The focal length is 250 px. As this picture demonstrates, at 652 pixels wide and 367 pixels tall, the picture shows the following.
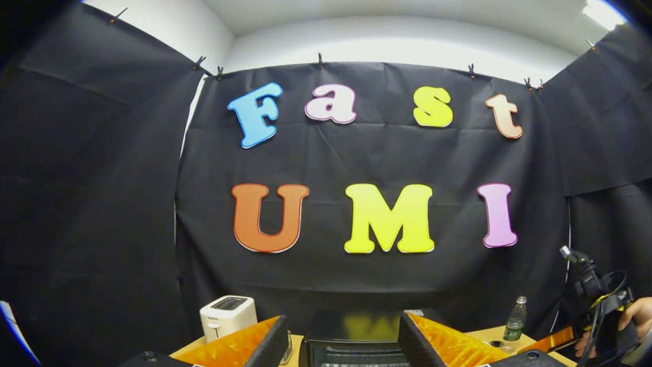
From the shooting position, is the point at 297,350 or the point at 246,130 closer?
the point at 297,350

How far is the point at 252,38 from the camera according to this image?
142.9 cm

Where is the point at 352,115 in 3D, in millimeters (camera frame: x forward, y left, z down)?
(1045, -109, -343)

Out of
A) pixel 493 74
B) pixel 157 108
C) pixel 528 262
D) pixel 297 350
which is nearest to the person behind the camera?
pixel 297 350

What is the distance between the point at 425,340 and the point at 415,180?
90.2 cm

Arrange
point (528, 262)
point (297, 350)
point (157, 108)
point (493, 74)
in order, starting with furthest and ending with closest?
1. point (493, 74)
2. point (157, 108)
3. point (528, 262)
4. point (297, 350)

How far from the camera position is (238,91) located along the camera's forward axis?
1118 mm

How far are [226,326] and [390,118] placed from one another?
3.463ft

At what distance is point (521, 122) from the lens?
83.7 cm

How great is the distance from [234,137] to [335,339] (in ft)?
3.192

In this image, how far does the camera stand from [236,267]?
84.8cm

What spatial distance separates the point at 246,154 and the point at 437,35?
146.0 cm

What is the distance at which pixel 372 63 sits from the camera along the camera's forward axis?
1121mm

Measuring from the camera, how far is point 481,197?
0.819 m

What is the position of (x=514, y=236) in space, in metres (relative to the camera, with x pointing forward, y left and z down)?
(0.727, -0.731, 0.208)

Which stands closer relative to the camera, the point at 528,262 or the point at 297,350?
the point at 297,350

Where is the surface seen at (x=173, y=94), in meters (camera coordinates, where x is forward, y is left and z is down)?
(0.883, 0.689, -0.479)

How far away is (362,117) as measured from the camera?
3.395ft

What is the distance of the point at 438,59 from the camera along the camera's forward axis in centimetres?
115.6

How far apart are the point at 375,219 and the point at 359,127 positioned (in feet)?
1.479

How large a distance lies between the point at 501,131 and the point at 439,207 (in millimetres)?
498

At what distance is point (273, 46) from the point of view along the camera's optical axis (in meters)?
1.305
